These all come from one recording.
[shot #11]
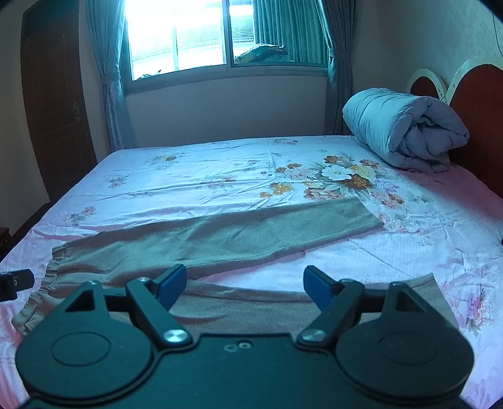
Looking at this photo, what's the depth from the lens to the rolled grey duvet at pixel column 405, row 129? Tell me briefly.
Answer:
About 0.694 m.
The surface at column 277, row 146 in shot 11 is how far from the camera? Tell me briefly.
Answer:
The depth is 1.120 m.
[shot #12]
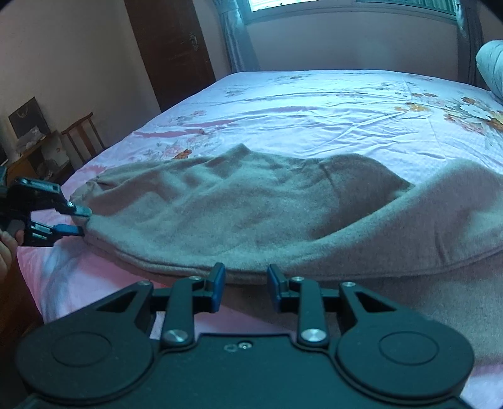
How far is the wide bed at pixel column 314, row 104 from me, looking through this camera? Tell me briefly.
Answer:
It's about 0.536 m away.
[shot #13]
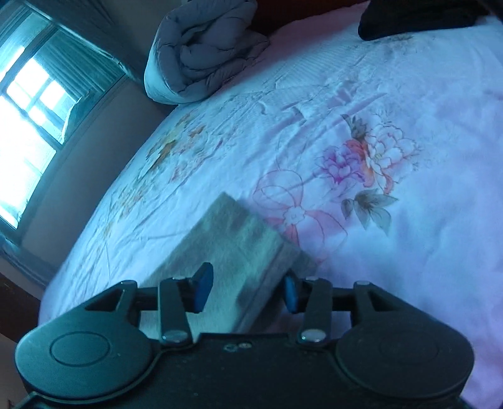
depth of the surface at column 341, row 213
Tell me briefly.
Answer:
I'd say 0.165 m.
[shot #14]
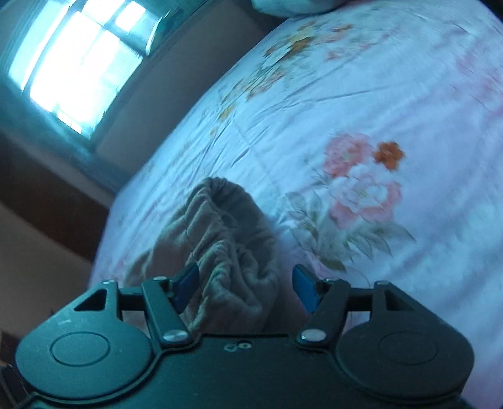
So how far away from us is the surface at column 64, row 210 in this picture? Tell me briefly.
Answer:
The surface at column 64, row 210 sits about 1.761 m away.
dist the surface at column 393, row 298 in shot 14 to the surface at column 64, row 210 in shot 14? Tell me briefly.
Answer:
That's roughly 2.479 m.
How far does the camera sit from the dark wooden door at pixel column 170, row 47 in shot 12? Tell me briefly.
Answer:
1.715 m or so.
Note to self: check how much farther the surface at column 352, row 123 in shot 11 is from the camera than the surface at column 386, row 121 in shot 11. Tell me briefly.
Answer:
Depth difference is 0.336 m.
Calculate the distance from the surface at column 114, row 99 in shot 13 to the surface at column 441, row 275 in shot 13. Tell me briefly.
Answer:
Somewhere around 1.835 m.
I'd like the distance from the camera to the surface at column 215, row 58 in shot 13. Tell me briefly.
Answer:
About 0.665 m.
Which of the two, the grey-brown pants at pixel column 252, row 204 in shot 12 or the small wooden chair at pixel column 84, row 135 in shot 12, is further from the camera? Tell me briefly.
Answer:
The small wooden chair, I'd say.
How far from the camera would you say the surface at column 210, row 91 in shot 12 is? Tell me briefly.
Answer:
0.981 m from the camera.
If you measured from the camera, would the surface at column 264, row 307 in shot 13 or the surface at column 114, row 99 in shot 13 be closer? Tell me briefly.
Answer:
I'd say the surface at column 264, row 307 in shot 13.
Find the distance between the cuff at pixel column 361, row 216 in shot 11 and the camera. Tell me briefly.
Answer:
About 0.556 m from the camera.
